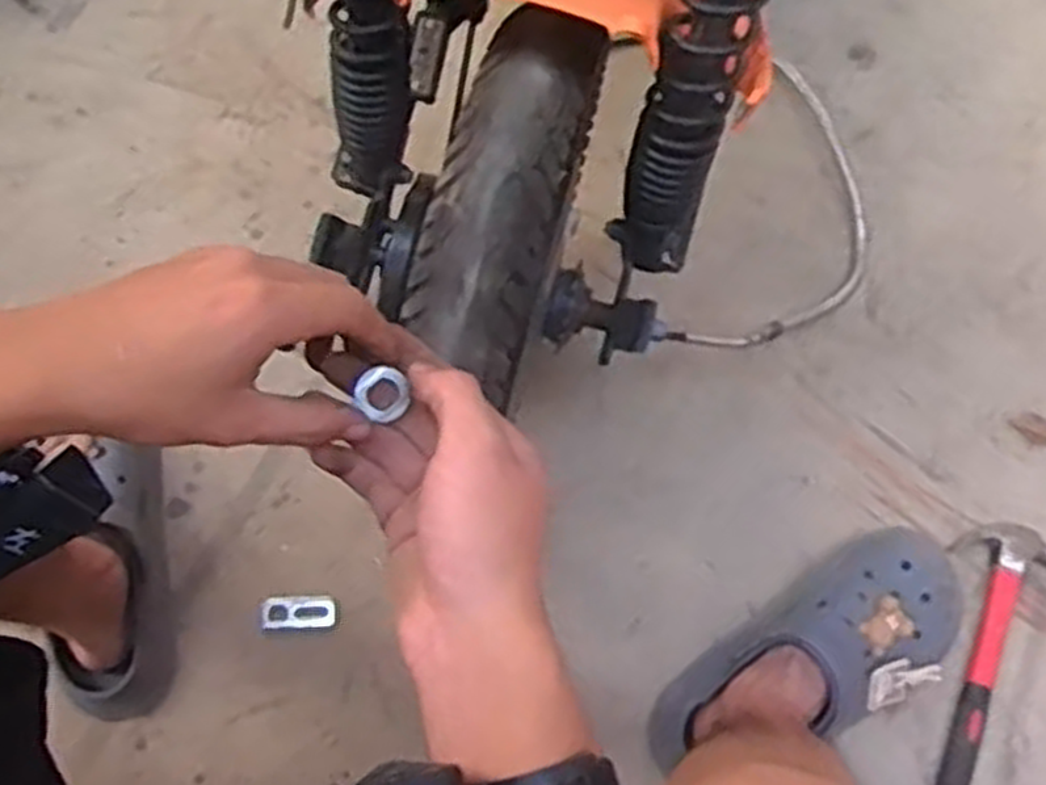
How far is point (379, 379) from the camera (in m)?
0.44
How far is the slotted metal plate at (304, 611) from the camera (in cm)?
83.3
